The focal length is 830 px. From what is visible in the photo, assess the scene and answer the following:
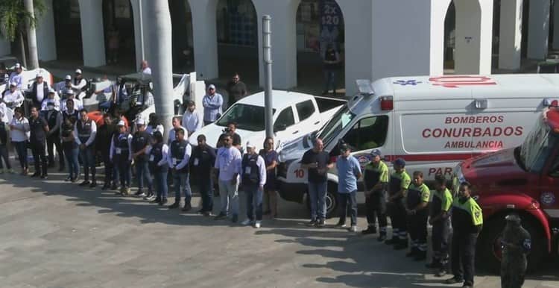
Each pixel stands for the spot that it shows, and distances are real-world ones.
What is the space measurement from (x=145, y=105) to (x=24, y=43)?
1481 centimetres

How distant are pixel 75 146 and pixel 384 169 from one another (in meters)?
7.37

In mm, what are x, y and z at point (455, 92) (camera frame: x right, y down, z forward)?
(3006, -883, 14109)

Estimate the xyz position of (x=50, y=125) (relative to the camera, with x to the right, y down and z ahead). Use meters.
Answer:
(-5.08, -0.40, 18.34)

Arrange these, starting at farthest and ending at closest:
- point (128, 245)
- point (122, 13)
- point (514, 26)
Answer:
point (122, 13)
point (514, 26)
point (128, 245)

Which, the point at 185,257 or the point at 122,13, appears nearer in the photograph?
the point at 185,257

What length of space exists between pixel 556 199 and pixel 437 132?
10.0 feet

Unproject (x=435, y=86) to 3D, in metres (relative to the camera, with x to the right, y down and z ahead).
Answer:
(2.71, -0.99, 14.35)

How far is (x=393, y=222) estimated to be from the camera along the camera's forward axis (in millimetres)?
13078

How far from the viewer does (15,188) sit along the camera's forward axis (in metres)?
17.5

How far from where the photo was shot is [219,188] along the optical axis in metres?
15.1

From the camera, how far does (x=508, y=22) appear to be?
2622 cm

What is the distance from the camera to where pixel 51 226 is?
15.1m

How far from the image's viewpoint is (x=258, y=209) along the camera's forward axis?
574 inches

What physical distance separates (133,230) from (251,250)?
2.48 metres

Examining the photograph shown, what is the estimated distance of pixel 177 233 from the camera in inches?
565

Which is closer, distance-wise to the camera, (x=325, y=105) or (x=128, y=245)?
(x=128, y=245)

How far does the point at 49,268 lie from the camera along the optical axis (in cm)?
1302

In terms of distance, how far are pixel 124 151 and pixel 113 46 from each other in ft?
50.2

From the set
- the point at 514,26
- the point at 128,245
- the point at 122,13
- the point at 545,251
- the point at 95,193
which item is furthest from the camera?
the point at 122,13

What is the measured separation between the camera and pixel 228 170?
47.9ft

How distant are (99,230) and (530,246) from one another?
764 cm

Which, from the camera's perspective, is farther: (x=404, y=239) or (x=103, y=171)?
(x=103, y=171)
